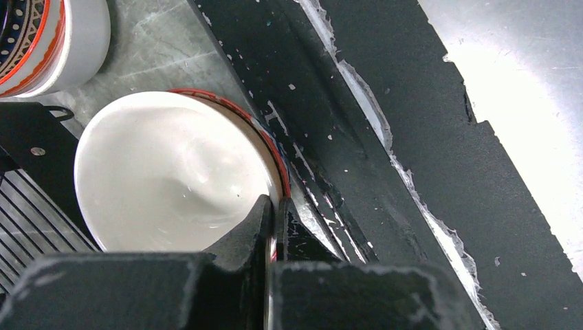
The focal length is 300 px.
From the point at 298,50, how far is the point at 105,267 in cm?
17.8

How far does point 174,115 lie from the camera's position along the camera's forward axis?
165mm

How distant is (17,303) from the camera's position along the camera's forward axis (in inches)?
1.23

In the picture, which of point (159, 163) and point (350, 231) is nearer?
point (159, 163)

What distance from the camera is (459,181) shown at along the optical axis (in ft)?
0.57

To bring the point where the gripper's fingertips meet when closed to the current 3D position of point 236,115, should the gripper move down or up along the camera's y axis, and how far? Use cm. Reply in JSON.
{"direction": "up", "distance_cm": 4.5}

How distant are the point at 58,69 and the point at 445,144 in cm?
24.1

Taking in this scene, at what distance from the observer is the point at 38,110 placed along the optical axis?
235mm

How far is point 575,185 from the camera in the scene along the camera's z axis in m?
0.16

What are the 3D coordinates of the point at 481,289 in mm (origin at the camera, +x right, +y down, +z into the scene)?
(119, 76, 182)

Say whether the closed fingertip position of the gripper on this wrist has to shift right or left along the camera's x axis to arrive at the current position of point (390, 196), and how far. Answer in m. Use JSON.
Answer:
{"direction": "right", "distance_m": 0.070}

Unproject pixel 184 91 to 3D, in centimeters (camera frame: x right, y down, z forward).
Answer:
(-7.7, -5.5, 21.4)

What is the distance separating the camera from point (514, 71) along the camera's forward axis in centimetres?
15.5

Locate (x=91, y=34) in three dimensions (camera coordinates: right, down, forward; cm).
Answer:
(-13.1, -8.8, 19.4)

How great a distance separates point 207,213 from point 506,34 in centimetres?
19.9

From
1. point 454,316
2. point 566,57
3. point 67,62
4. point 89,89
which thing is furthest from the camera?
point 89,89

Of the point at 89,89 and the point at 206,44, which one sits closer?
the point at 206,44

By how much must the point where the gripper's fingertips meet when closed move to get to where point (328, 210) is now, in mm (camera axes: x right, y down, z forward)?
(33, 13, 57)

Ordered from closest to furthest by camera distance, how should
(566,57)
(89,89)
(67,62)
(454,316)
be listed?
(454,316)
(566,57)
(67,62)
(89,89)

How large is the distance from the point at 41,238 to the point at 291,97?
0.31 meters

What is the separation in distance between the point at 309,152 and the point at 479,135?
0.10m

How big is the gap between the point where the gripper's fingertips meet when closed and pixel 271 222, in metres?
0.03

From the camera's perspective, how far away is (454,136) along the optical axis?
16.9cm

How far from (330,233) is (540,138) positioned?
0.13 m

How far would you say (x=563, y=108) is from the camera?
0.15m

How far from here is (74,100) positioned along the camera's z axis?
0.841 ft
